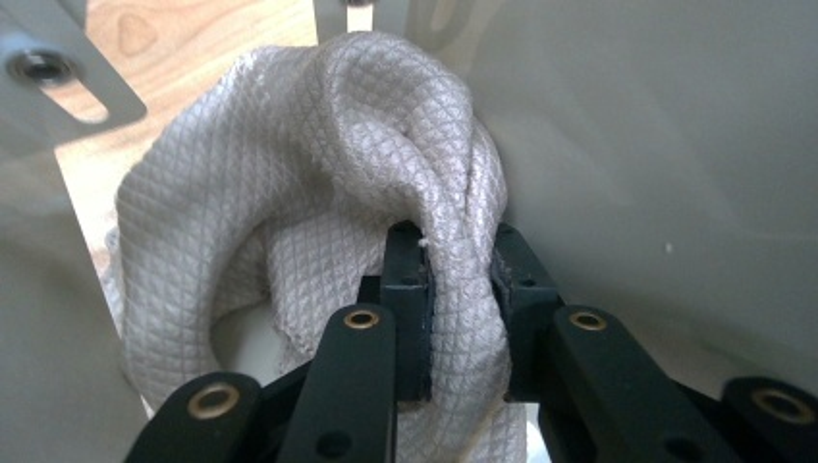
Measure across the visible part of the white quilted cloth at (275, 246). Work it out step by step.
Actual size ≈ 8.7 cm
Endpoints: (114, 246), (490, 246)
Apparent size = 490 - 114 = 376 px
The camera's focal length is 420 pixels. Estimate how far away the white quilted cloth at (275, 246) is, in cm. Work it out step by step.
Distance from the camera = focal length · actual size / apparent size = 420 · 8.7 / 376 = 9.7 cm
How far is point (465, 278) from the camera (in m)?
0.083
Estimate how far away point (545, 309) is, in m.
0.078
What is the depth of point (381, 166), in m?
0.092
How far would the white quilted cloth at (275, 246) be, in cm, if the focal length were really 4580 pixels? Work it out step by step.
Distance from the camera = focal length · actual size / apparent size = 4580 · 8.7 / 376 = 106.0 cm
